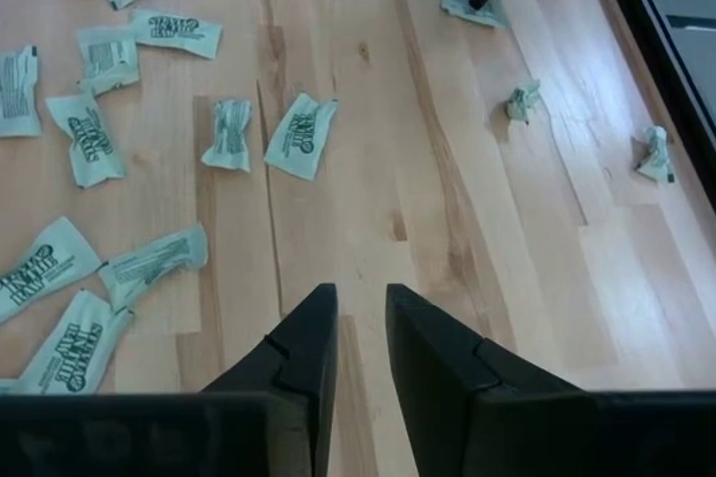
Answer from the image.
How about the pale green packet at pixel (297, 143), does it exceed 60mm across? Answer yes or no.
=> no
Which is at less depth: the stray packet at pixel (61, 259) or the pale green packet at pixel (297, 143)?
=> the stray packet
